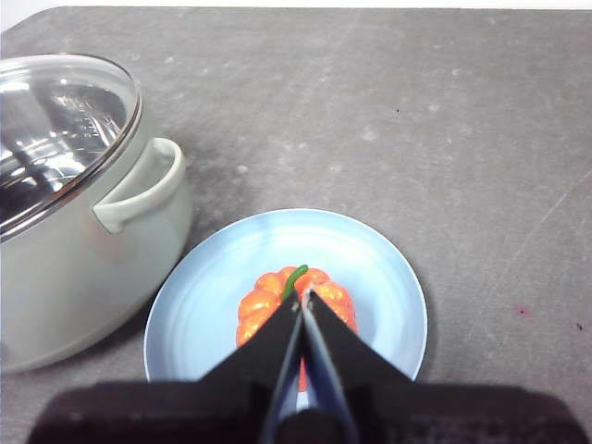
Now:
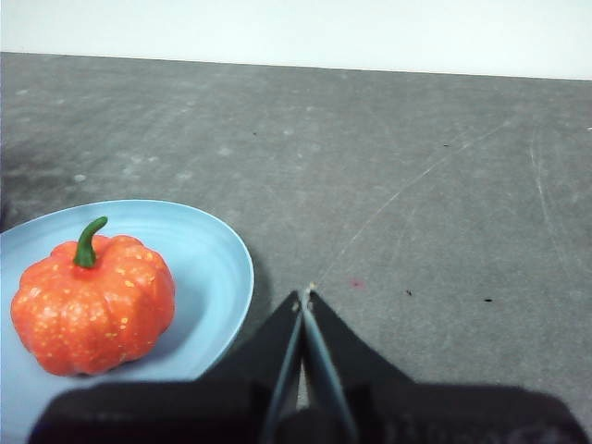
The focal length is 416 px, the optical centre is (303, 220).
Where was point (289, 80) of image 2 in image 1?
[429, 29]
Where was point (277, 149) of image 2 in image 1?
[425, 132]
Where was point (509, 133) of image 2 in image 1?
out of view
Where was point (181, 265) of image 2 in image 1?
[348, 275]
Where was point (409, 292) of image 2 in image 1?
[579, 326]
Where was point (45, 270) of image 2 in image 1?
[260, 308]
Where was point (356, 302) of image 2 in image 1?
[523, 332]
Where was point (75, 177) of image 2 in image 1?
[238, 168]
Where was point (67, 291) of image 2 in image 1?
hidden
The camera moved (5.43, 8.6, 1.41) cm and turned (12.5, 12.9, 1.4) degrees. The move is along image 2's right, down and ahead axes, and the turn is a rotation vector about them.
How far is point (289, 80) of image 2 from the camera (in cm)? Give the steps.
Match in image 1: (429, 29)
Lens distortion: small
Without the rotation = (429, 29) rotated by (-12.5, -12.9, -1.4) degrees = (323, 134)
Disparity in y = 134 - 80 = 54 px
Pixels from centre = 134 - 220 = -86 px
Depth = (focal length * move down - pixels from centre * move ahead) / disparity = (416 * 8.6 - (-86) * 1.41) / 54 = (3577.6 - (-121.26)) / 54 = 3698.86 / 54 = 68.5 cm
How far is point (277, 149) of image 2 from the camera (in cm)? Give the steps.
Match in image 1: (425, 132)
Lens distortion: small
Without the rotation = (425, 132) rotated by (-12.5, -12.9, -1.4) degrees = (325, 224)
Disparity in y = 224 - 149 = 75 px
Pixels from centre = 224 - 220 = 4 px
Depth = (focal length * move down - pixels from centre * move ahead) / disparity = (416 * 8.6 - 4 * 1.41) / 75 = (3577.6 - 5.64) / 75 = 3571.96 / 75 = 47.6 cm
